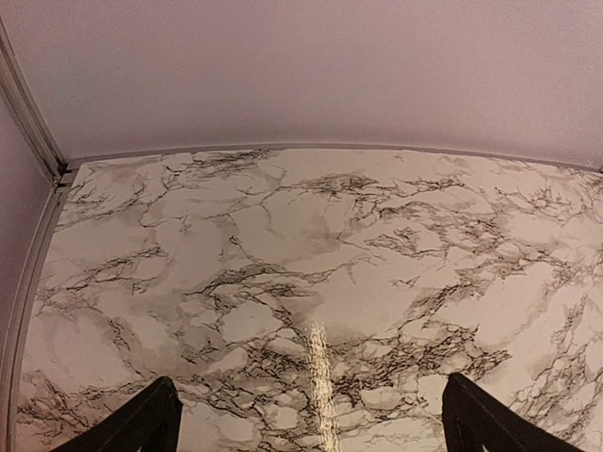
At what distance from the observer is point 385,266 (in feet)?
1.129

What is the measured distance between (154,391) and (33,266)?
372 mm

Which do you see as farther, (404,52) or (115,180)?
(115,180)

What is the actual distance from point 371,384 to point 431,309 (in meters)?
0.106

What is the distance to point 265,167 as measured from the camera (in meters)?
0.412

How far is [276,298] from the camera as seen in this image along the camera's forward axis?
31.2 centimetres

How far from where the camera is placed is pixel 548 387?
0.880 feet

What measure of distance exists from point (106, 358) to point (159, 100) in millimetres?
322

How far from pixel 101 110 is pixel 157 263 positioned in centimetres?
24.4

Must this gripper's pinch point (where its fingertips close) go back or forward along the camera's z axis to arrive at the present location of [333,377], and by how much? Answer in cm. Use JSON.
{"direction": "forward", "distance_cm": 18.0}

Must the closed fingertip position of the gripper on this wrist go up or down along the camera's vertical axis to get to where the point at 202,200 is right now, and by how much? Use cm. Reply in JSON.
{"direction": "up", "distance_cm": 9.2}

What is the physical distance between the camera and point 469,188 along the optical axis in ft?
1.407

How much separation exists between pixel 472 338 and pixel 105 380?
382 millimetres

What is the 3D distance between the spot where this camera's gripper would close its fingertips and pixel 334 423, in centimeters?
19.6

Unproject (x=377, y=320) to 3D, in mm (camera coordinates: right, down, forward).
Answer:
(71, 89, 307)

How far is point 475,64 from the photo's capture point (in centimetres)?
36.1

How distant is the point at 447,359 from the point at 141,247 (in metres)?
0.353

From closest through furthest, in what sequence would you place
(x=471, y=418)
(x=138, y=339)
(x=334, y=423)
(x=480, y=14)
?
(x=471, y=418)
(x=334, y=423)
(x=138, y=339)
(x=480, y=14)

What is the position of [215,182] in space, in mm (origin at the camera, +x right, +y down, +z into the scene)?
(-117, -64, 390)

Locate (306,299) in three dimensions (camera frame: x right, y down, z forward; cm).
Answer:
(-0.1, 6.8, 31.4)

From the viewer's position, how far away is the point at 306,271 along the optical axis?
332mm

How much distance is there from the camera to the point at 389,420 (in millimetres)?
252

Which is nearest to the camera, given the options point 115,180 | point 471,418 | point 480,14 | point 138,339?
point 471,418

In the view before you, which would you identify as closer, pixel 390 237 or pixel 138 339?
pixel 138 339

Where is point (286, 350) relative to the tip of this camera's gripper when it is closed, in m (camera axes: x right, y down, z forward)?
(-0.020, 0.058, 0.191)

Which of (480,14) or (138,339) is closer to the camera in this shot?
(138,339)

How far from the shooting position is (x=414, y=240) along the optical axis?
1.203 feet
